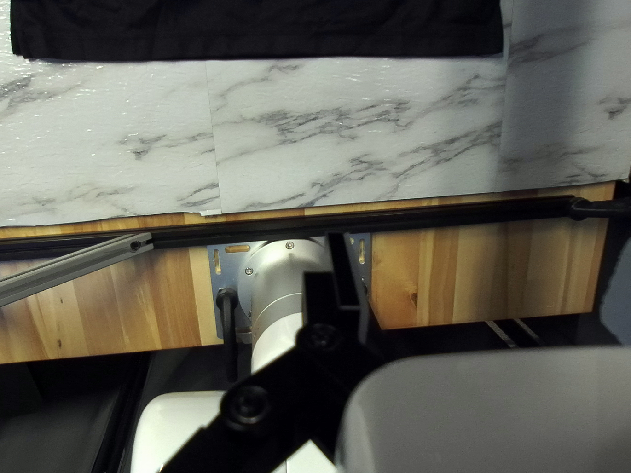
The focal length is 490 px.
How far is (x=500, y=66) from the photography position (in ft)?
1.689

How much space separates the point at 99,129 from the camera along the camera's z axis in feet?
1.570

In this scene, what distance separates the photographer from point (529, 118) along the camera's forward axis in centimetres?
53.8

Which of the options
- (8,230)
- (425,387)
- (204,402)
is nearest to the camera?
(425,387)

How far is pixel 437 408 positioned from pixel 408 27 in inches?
18.84

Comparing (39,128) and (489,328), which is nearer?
(39,128)

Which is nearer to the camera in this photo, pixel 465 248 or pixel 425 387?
pixel 425 387

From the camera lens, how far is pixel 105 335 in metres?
0.566

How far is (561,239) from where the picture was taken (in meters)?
0.597

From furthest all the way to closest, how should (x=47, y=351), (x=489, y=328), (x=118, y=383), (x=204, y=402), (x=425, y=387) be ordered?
(x=118, y=383) → (x=489, y=328) → (x=47, y=351) → (x=204, y=402) → (x=425, y=387)

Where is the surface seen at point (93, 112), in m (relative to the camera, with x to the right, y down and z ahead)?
(-0.223, -0.124, 0.473)

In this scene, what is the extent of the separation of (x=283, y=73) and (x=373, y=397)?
0.454 m

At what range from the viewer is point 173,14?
450 mm

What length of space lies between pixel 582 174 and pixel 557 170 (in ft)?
0.101

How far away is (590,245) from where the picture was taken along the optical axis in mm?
603

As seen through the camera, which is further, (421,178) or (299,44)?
(421,178)

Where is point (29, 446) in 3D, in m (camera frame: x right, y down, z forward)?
(-0.533, 0.391, 0.860)

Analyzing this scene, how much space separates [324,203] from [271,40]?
17.7cm

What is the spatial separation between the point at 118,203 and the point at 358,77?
0.284 m

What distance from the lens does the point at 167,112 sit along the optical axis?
483 mm

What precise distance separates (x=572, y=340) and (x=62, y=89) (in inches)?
26.83

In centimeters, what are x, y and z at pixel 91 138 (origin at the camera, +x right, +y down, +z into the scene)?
(-22.9, -10.1, 48.0)

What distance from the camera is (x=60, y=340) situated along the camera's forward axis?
56.1cm
